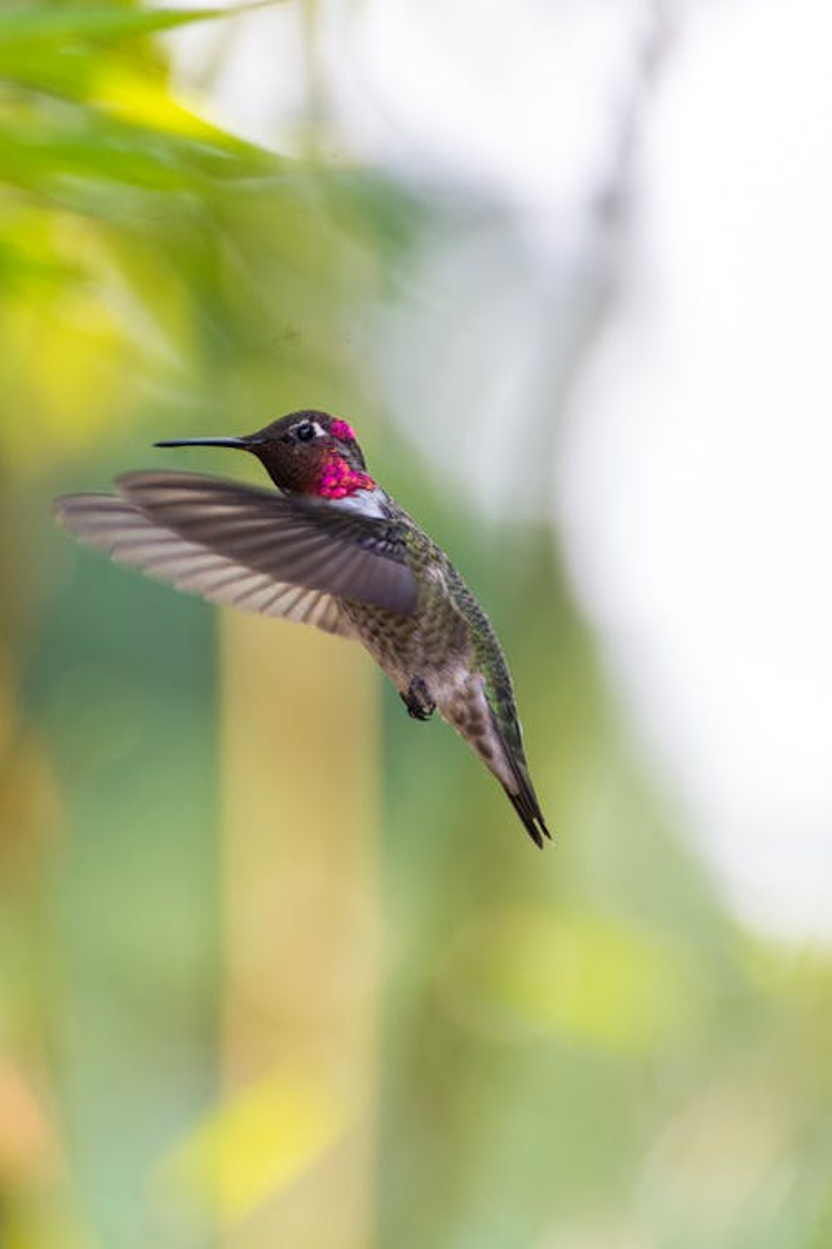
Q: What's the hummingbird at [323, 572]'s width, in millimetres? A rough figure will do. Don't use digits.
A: twenty-seven millimetres
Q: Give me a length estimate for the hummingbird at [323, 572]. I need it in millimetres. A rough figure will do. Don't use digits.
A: ninety-two millimetres
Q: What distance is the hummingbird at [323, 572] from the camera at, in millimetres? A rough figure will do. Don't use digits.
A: three hundred seventy-eight millimetres
